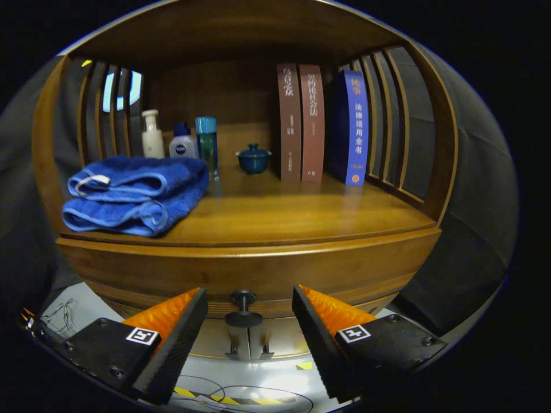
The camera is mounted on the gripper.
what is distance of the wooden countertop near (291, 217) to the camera 20.7 centimeters
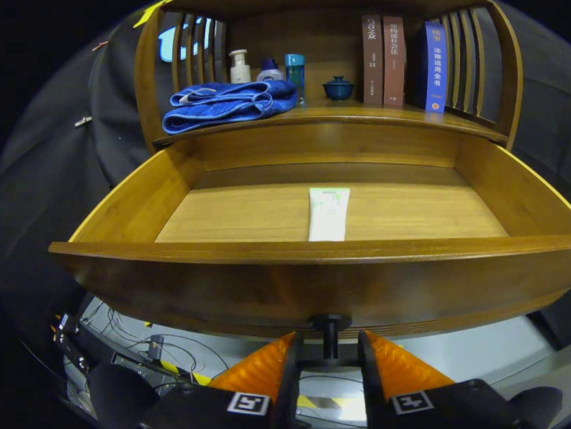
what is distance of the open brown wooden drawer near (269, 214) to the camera 30.5 centimeters
